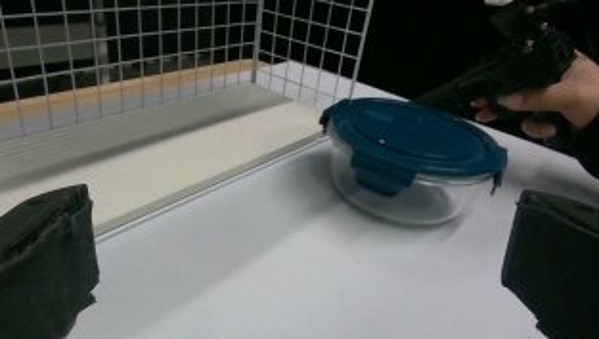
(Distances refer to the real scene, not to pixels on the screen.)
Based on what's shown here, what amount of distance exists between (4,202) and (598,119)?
0.498m

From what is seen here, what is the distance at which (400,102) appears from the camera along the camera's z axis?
441 mm

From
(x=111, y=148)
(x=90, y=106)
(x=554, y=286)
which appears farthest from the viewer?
(x=90, y=106)

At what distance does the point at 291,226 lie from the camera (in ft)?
1.103

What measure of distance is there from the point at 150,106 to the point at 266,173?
0.167 metres

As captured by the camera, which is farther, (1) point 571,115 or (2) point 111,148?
(1) point 571,115

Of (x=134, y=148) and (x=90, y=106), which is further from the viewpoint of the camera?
(x=90, y=106)

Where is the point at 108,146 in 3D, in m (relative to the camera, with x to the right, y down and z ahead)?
(-0.176, -0.021, 0.368)

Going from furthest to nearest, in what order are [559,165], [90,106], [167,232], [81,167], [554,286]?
[559,165] > [90,106] > [81,167] > [167,232] > [554,286]

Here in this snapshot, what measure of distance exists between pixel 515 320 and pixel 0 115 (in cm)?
49.4

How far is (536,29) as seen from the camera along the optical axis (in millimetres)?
389

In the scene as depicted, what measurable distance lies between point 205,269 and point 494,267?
223 millimetres

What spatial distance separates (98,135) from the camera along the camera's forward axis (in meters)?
0.384

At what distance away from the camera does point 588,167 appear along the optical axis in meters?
0.435

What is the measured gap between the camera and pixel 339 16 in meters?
0.774

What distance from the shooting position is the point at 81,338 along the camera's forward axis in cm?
21.3

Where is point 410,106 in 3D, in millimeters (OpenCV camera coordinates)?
(111, -64, 438)

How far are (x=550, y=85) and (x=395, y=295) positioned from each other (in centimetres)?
25.5

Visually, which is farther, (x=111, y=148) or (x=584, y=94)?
(x=584, y=94)

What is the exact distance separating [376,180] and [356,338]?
0.154 meters

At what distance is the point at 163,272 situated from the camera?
266 millimetres

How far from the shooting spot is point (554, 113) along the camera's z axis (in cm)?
42.1

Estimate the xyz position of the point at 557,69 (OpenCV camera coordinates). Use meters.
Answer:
(0.223, -0.086, 0.386)
